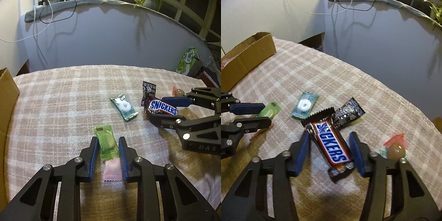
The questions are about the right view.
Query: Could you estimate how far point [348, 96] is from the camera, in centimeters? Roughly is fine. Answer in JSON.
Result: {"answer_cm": 16}
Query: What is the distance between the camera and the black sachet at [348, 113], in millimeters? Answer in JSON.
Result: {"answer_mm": 132}
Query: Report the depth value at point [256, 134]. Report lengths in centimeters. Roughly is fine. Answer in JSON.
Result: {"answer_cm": 13}
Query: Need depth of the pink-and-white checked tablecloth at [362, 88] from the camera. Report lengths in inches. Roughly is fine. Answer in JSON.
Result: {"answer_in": 6}
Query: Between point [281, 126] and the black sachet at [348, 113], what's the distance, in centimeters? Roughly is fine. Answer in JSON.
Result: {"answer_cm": 9}
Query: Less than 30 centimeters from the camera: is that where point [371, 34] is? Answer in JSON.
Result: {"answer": false}
